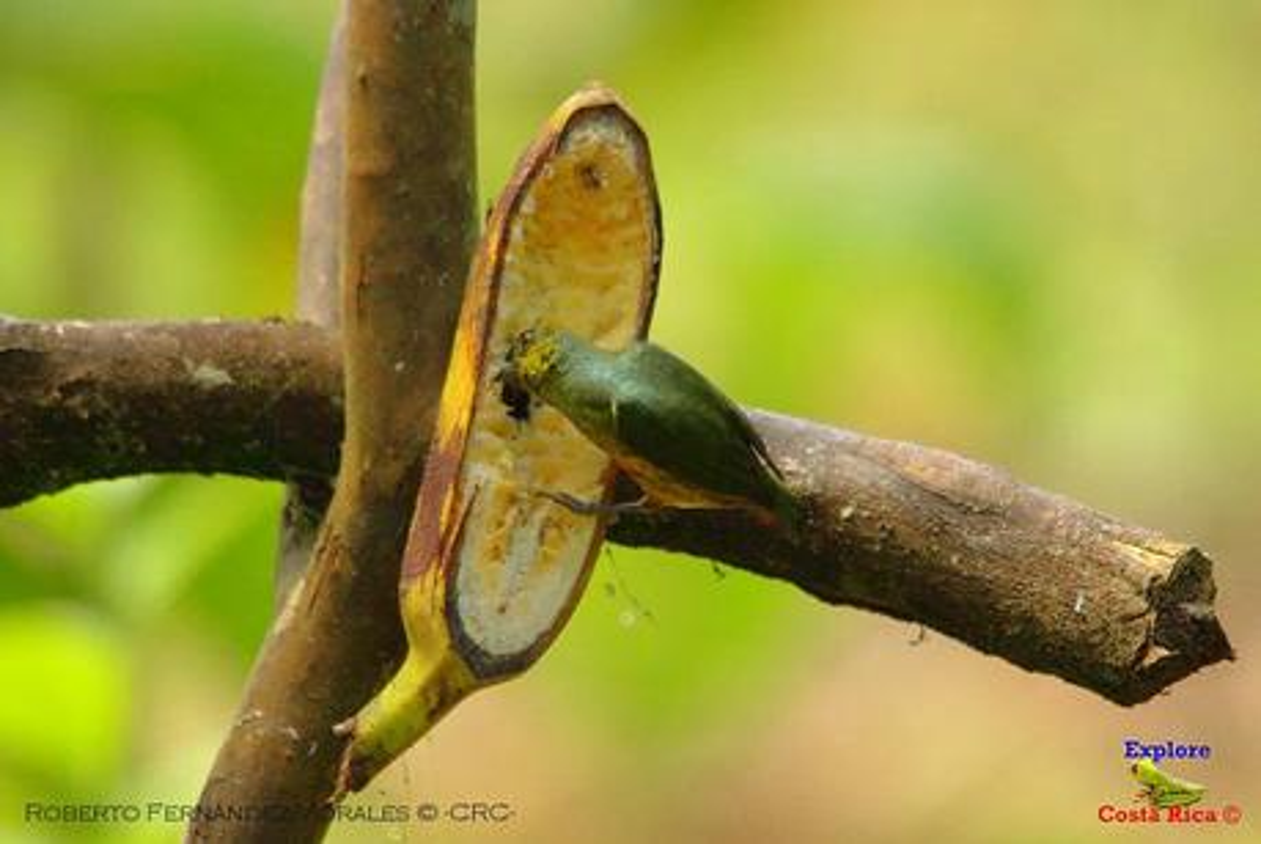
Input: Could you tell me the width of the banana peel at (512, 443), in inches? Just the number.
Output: 1.9
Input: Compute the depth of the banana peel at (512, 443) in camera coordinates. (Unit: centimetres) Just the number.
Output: 92.6
